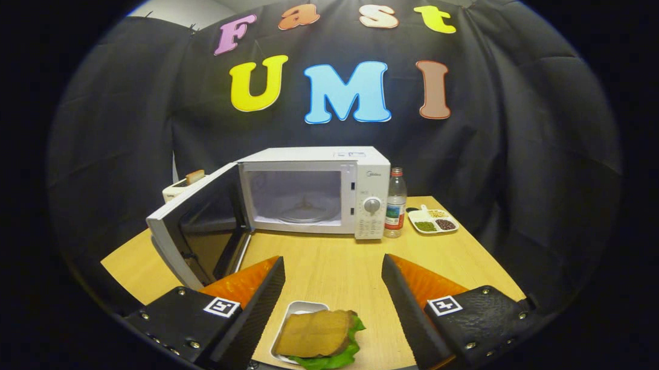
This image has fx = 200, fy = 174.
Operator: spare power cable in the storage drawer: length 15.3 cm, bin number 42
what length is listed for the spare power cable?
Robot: 15.3 cm
Operator: Are the camera and the surface at (268,56) less than 0.38 metres apart?
Robot: No.
Operator: More than 0.38 metres between the camera and the point at (180,187)?
Robot: Yes.
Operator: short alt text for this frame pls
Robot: Gripper facing a sandwich and open microwave
Operator: Quick check: how far is the surface at (233,77) from the point at (180,187), in meters? Use a full sentence.
Robot: The direct distance between the surface at (233,77) and the point at (180,187) works out to 0.669 metres.
Operator: I'd like to know which is nearer the camera: the wooden table at (330,264) or the small white tray at (299,309). Use a full sentence.
Robot: Of the wooden table at (330,264) and the small white tray at (299,309), the shallower in depth is the small white tray.
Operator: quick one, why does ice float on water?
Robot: Ice is less dense than liquid water, so it floats.
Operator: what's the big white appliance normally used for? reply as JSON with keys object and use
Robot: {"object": "microwave", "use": "heating or cooking food"}
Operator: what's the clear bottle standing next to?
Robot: It's standing next to the right side of the microwave.
